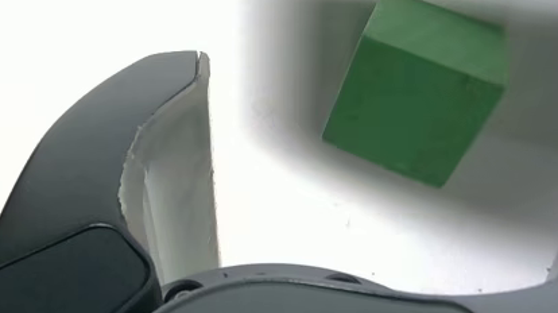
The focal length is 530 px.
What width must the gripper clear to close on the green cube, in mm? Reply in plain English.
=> Edge to edge, the green cube spans 39 mm.
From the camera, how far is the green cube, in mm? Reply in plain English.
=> The depth of the green cube is 146 mm.
